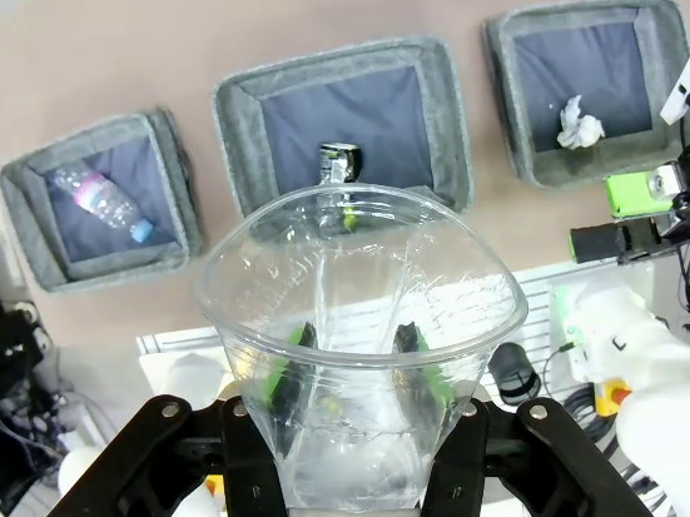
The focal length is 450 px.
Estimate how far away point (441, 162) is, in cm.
57.5
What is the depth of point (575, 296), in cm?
76.8
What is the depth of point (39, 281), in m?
0.609
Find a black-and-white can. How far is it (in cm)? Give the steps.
Location: (342, 159)
Opposite edges: (321, 163), (361, 163)
Span in the image = 361 - 321 = 40 px
Physical span: about 5.2 cm
Depth = focal length * physical span / span in the image = 450 * 5.2 / 40 = 58.5 cm
